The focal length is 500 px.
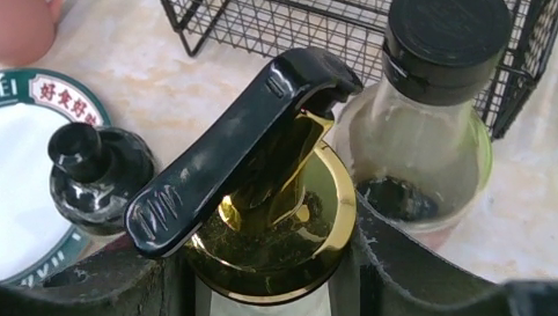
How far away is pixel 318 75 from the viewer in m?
0.090

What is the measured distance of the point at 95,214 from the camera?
0.867 ft

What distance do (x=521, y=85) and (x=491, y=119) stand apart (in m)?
0.101

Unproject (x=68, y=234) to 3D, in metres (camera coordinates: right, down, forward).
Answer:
(-0.150, 0.054, 0.365)

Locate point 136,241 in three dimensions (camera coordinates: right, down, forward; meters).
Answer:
(-0.024, 0.014, 0.087)

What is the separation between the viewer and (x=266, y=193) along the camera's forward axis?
10.1cm

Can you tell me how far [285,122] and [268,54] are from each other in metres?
0.342

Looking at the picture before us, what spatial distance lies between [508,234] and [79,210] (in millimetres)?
276

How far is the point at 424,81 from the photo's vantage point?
13.0cm

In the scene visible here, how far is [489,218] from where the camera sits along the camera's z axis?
0.352m

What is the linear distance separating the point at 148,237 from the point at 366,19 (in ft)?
1.252

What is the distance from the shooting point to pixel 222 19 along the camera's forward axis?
0.446 m

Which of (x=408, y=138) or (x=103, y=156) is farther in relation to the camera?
(x=103, y=156)

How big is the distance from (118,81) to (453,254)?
301 mm

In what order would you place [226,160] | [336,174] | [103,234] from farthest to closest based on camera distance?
[103,234], [336,174], [226,160]

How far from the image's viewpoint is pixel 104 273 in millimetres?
78

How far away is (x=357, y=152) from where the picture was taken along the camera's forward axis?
0.616 ft

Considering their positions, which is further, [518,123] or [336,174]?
[518,123]

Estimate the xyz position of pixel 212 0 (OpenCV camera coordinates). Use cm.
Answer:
(-6.2, -14.7, 45.6)

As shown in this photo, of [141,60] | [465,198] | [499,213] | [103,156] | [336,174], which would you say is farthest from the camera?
[141,60]

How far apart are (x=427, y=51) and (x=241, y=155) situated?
6.1cm

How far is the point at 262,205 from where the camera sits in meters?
0.102
